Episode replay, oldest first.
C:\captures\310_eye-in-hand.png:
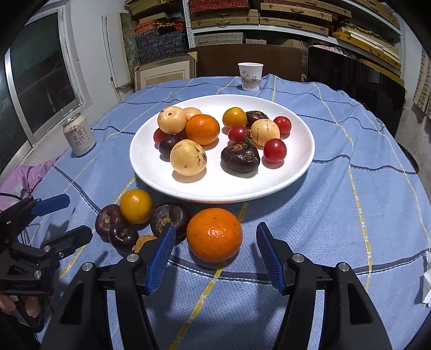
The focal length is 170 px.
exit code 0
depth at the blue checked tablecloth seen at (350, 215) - 14.3 cm
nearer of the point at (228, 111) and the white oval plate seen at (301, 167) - The white oval plate seen at (301, 167)
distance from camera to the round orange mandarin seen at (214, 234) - 11.5 cm
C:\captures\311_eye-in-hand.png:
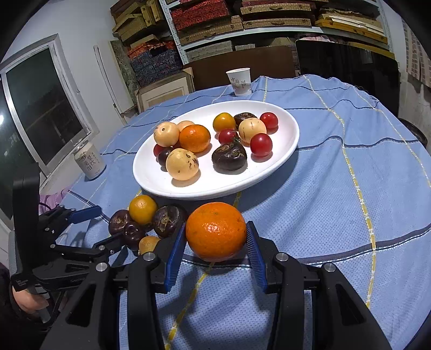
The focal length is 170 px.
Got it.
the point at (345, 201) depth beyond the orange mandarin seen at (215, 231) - 3.2 cm
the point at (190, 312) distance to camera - 10.6 cm
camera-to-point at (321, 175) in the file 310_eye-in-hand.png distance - 17.9 cm
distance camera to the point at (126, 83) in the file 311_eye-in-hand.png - 127.4 cm
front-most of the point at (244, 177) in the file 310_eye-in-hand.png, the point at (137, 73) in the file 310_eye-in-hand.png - The point at (244, 177) in the file 310_eye-in-hand.png
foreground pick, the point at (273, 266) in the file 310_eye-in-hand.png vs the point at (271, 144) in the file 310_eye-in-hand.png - The point at (273, 266) in the file 310_eye-in-hand.png
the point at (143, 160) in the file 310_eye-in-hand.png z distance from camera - 19.8 cm
